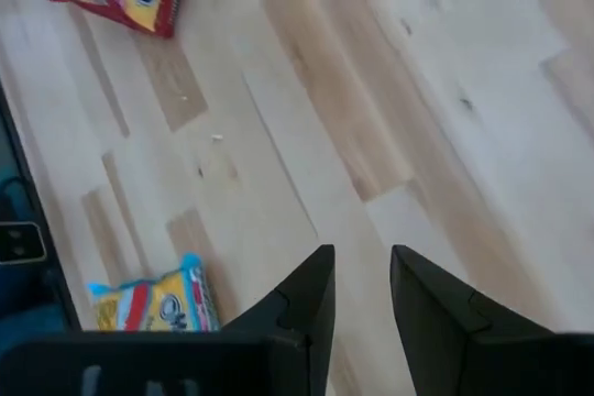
<question>Based on this wrist cam shot, is the red-orange Maruchan packet near x=149, y=15 left of where the TCP is now? Yes or no?</question>
<answer>yes</answer>
<question>Please report the up or down distance, in the wrist camera image, between the gripper's pointing line and the red-orange Maruchan packet near x=149, y=15. (Unit: centimetres)</question>
<answer>Should be 10.1 cm up.</answer>
<question>Project the fingertip-to-red-orange Maruchan packet near x=149, y=15 vector onto the approach axis: how long is it? (Unit: centimetres)</question>
<answer>I'd say 26.9 cm.</answer>
